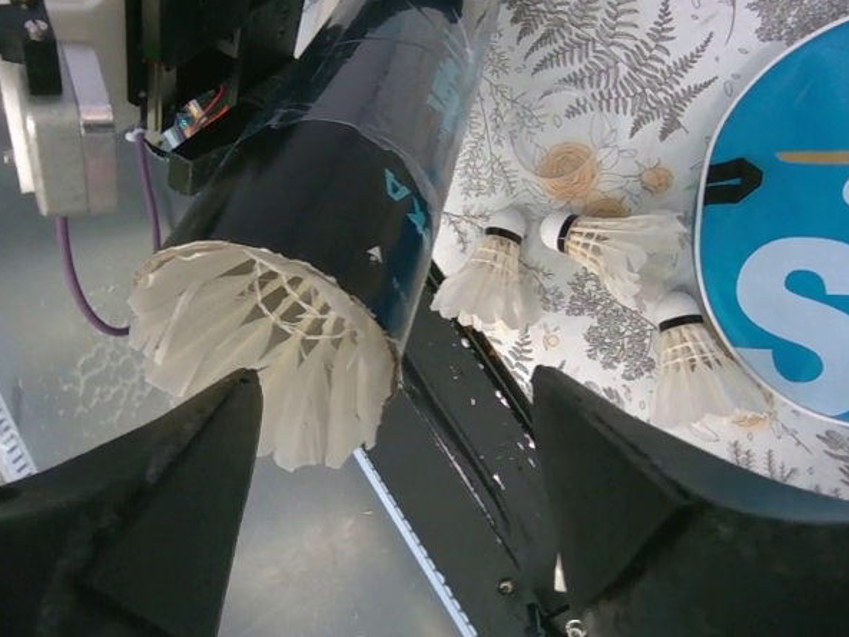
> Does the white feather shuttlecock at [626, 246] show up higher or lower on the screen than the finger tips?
Higher.
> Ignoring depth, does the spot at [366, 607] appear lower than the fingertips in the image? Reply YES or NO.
YES.
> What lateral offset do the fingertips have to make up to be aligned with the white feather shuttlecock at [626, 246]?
Right 13.4 cm.
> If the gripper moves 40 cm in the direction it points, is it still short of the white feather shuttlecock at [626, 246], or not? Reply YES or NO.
NO.
